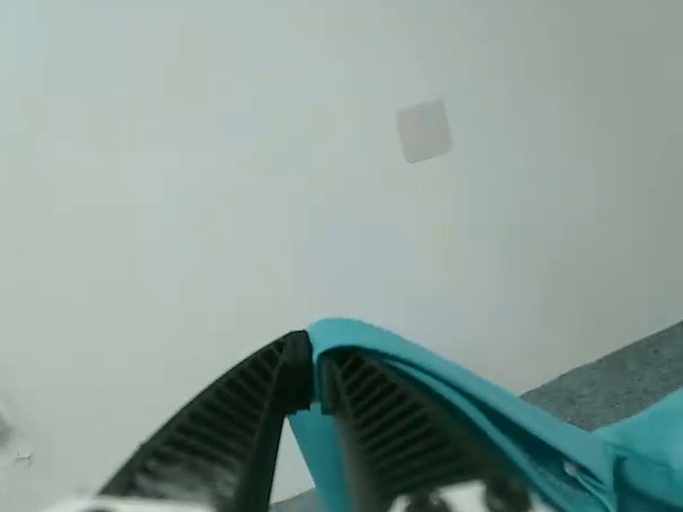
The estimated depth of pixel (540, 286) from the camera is 25.1 inches.
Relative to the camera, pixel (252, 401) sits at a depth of 4.1 inches.
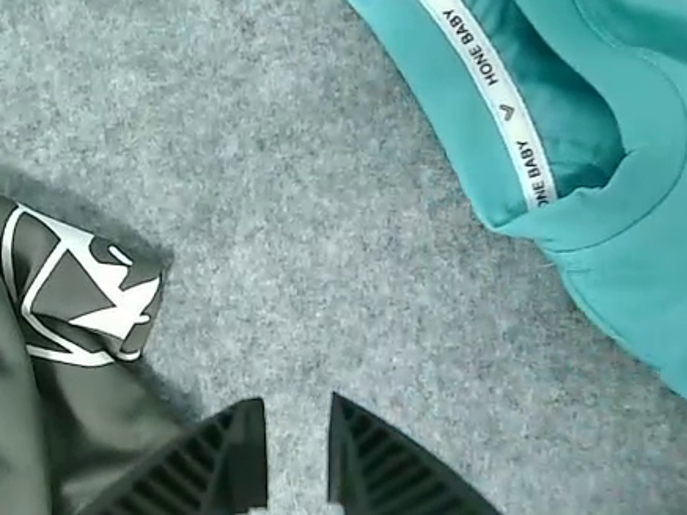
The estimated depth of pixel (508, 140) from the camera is 9.2 inches.
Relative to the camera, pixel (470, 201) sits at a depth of 9.3 inches.
